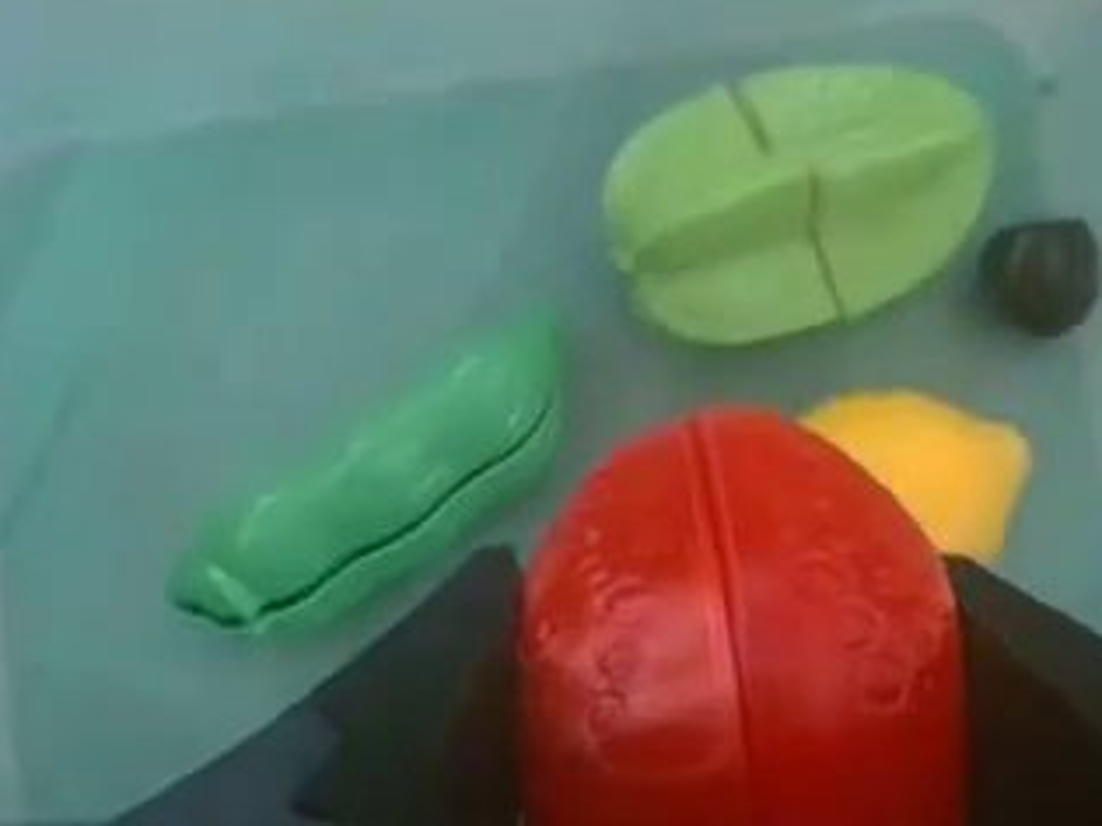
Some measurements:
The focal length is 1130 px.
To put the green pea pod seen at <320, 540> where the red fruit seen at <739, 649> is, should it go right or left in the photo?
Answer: Right.
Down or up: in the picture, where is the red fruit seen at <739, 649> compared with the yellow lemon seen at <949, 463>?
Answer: Down.
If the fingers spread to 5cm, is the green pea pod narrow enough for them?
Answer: Yes.
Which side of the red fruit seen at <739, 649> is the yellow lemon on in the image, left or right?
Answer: Right.
